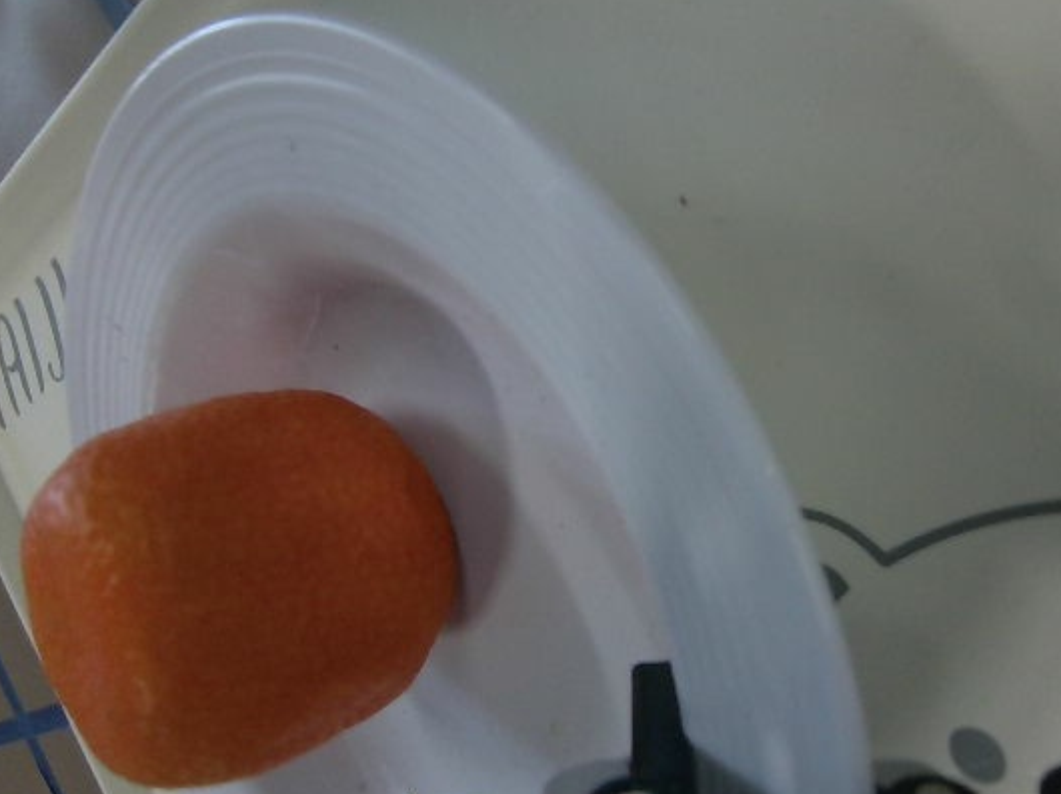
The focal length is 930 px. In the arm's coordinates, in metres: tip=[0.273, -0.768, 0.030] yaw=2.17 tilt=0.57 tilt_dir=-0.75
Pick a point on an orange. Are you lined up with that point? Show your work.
Orange: at (241, 559)
Spot straight below the gripper: (754, 672)
Error right in the image: about -0.058 m
Error up in the image: about 0.036 m
Image right, in the arm's axes = (cos(yaw), sin(yaw)) = (cos(2.17), sin(2.17)) = (-0.564, 0.826)
Image up, in the arm's axes = (-sin(yaw), cos(yaw)) = (-0.826, -0.564)
Move = error right * image right + error up * image up = -0.058 * (-0.564, 0.826) + 0.036 * (-0.826, -0.564) = (0.003, -0.068) m
New position = tip + move = (0.273, -0.768) + (0.003, -0.068) = (0.276, -0.836) m
Distance to move = sqrt(0.003^2 + (-0.068)^2) = 0.068 m
Lined up (within 0.02 m)? 0.068 >= 0.02, so no
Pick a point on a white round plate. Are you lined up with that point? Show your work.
White round plate: at (313, 213)
Spot straight below the gripper: (754, 672)
Error right in the image: about -0.061 m
Error up in the image: about 0.088 m
Image right, in the arm's axes = (cos(yaw), sin(yaw)) = (cos(2.17), sin(2.17)) = (-0.564, 0.826)
Image up, in the arm's axes = (-sin(yaw), cos(yaw)) = (-0.826, -0.564)
Move = error right * image right + error up * image up = -0.061 * (-0.564, 0.826) + 0.088 * (-0.826, -0.564) = (-0.038, -0.100) m
New position = tip + move = (0.273, -0.768) + (-0.038, -0.100) = (0.235, -0.868) m
Distance to move = sqrt((-0.038)^2 + (-0.100)^2) = 0.107 m
Lined up (within 0.02 m)? 0.107 >= 0.02, so no
